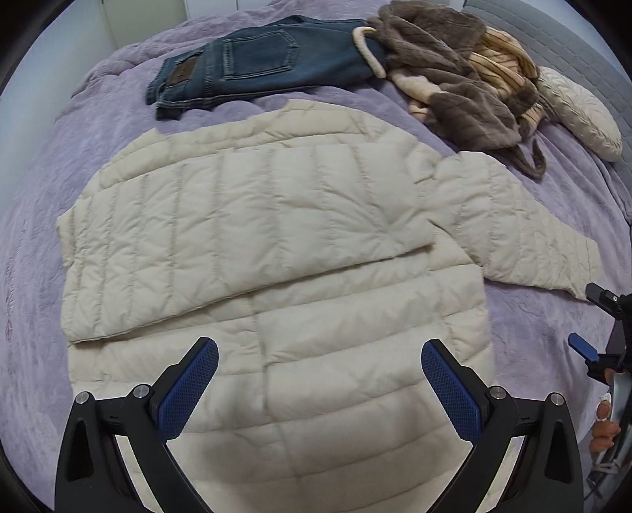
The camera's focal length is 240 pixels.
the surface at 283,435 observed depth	13.1 cm.
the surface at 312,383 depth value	14.6 cm.
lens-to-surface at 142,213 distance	16.9 cm.
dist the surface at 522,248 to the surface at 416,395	19.7 cm.
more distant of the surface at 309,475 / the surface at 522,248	The surface at 522,248.
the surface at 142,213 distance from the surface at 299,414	20.5 cm.
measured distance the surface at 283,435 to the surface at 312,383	4.2 cm.
